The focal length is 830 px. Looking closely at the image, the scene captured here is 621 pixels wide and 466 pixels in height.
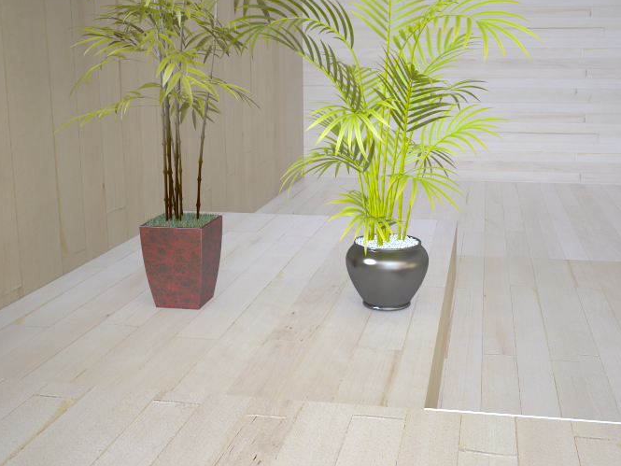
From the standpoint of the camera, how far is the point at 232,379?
2.05m

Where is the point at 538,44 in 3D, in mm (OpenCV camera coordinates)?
(1745, -1444, 6234)

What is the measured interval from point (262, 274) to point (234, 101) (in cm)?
216

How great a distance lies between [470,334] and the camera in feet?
10.2

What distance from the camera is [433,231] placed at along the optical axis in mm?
3627

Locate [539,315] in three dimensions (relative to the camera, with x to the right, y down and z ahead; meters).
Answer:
(0.92, 0.33, 3.31)

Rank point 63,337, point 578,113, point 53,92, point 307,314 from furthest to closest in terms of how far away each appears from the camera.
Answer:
point 578,113, point 53,92, point 307,314, point 63,337

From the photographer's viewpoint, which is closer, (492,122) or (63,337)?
(63,337)

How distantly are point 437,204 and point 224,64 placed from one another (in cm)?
182

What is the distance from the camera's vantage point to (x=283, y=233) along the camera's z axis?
142 inches

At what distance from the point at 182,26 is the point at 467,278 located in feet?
6.41

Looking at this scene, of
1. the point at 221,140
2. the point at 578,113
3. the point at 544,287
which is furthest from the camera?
the point at 578,113

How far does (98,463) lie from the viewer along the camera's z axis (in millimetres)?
1654

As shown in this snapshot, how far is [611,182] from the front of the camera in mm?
6348

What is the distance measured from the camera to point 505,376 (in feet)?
8.89

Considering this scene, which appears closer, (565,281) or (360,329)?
(360,329)

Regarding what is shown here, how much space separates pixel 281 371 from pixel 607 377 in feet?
3.96

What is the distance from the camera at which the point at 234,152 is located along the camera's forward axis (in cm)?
495

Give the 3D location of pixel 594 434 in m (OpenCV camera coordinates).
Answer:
(0.60, 0.42, 1.73)

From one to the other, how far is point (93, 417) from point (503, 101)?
16.9 ft

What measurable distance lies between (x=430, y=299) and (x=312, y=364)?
663 millimetres

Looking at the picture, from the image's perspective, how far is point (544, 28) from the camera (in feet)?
20.3
